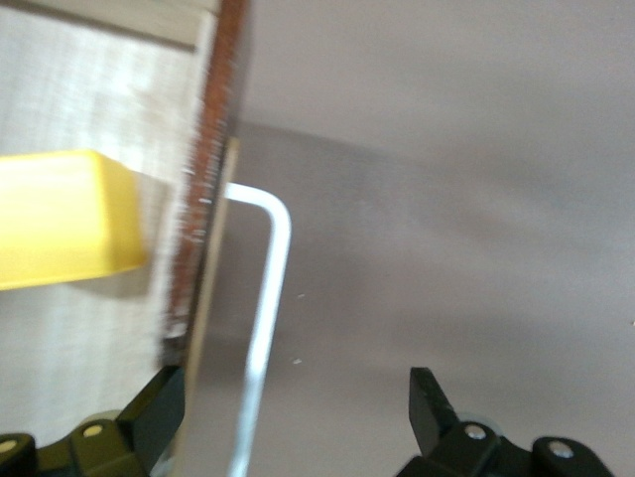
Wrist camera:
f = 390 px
Which has more distance from the camera: pixel [257, 242] or pixel [112, 156]?
A. pixel [257, 242]
B. pixel [112, 156]
=> A.
Pixel [422, 255] nearer to the lens than pixel [0, 261]?
A. Yes
B. No
=> B.
Distance from camera to pixel [471, 249]: does it exceed 20 inches?
A. Yes
B. No
=> B.
More than 20 inches between the camera and pixel [441, 278]?
A. Yes
B. No
=> B.
I'd like the distance from the camera to pixel [484, 119].
A. 26 inches
B. 13 inches
=> B.
If you measured straight from pixel [0, 261] to pixel [112, 156] with a ruler, what would you get?
A. 3 inches
B. 16 inches
C. 10 inches
D. 6 inches
=> A.
